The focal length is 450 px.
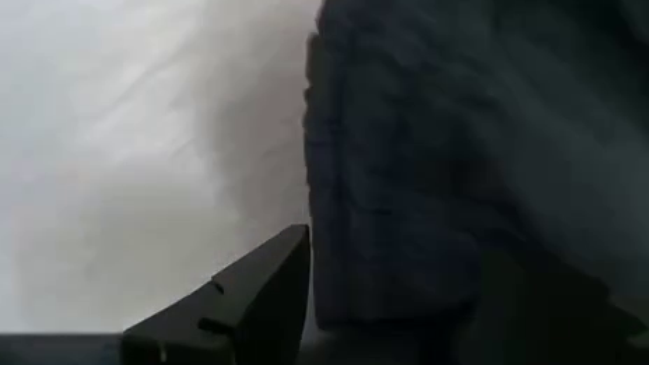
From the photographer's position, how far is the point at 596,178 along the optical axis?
0.335 feet

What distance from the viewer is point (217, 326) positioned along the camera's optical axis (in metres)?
0.06

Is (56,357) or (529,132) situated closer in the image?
(56,357)

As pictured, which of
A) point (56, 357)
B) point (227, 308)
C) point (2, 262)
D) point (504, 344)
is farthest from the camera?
point (2, 262)

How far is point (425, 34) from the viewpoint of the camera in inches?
4.39

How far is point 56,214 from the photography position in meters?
0.17

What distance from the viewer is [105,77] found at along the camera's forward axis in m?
0.18

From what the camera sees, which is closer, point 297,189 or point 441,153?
point 441,153

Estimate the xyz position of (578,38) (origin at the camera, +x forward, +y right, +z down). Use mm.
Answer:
(106, 62, -35)

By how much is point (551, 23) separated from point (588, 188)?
0.04 meters

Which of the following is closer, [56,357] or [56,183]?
[56,357]

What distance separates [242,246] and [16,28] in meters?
0.12

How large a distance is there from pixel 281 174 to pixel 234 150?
23mm

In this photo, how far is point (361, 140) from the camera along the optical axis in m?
0.12

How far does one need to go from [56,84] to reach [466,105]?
0.484 feet

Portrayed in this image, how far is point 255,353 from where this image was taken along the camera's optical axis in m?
0.07

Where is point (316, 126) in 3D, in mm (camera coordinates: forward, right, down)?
(131, -2, -16)

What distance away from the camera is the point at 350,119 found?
0.12 metres

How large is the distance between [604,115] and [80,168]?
17.1 cm

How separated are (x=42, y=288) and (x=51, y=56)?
8.4cm

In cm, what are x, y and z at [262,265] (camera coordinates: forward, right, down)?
(8.3, -1.1, 1.5)

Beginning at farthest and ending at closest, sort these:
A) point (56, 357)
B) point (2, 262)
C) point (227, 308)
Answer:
point (2, 262), point (227, 308), point (56, 357)

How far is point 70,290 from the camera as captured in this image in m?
0.17
